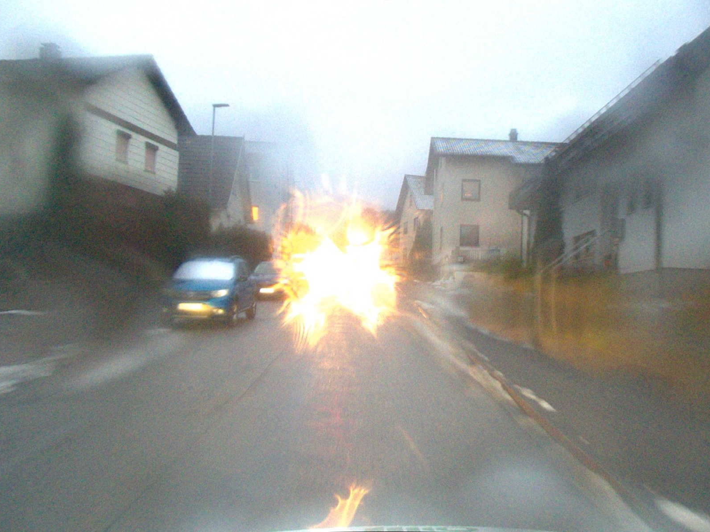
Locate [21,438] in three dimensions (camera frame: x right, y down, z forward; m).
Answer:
(-2.87, 1.42, 6.32)

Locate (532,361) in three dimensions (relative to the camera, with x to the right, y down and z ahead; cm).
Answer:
(266, 137, 1064)

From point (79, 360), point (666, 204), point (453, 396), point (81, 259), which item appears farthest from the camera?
point (81, 259)

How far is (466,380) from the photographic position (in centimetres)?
957

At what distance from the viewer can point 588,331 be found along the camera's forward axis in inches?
506

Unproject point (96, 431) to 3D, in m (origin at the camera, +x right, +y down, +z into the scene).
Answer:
(-2.34, 1.43, 6.59)

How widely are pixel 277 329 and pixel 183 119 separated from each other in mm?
19077

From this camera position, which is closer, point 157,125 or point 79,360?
point 79,360

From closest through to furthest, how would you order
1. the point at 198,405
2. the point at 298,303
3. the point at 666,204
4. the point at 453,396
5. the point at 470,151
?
1. the point at 198,405
2. the point at 453,396
3. the point at 666,204
4. the point at 298,303
5. the point at 470,151

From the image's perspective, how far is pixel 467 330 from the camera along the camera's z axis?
1524 centimetres

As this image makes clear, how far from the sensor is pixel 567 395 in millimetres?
7852

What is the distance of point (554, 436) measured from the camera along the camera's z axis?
6390mm

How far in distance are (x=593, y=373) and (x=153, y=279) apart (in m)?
19.4

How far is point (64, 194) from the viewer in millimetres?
18584

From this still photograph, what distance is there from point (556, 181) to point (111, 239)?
17.0 meters

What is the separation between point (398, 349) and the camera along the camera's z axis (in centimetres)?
1260

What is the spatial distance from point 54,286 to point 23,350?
315 inches

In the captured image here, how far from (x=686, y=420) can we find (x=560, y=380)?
2148 millimetres

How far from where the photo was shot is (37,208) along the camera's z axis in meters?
18.0

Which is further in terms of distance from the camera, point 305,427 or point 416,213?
point 416,213

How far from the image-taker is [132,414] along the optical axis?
24.0ft

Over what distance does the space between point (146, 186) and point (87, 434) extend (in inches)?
979
